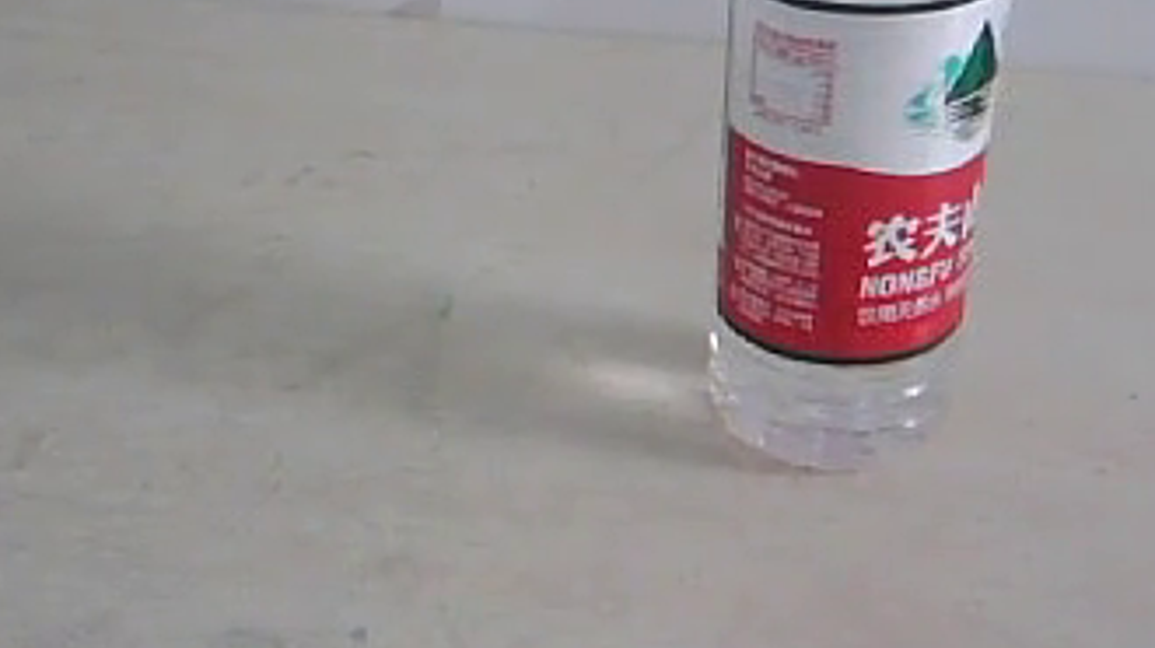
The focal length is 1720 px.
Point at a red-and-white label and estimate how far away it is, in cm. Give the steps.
Location: (855, 103)
Edges: (727, 166), (982, 178)
Size in pixels = √((982 - 727)² + (178 - 166)²) = 255 px
Real size ≈ 6.0 cm
Distance from the camera = focal length · real size / size in pixels = 1720 · 6.0 / 255 = 40.5 cm
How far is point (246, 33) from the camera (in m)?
0.675
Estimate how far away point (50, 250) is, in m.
0.534
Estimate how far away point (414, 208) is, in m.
0.558
